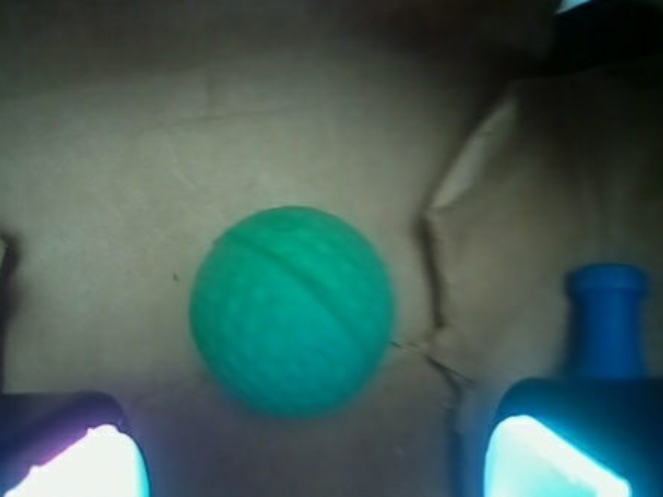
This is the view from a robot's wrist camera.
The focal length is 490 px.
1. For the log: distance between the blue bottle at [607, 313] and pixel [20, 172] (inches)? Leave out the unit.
5.9
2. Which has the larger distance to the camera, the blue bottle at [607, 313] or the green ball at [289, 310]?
blue bottle
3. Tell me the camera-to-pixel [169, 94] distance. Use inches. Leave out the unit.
4.6
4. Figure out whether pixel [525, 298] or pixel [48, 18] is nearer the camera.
pixel [48, 18]
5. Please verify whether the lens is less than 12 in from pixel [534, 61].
yep
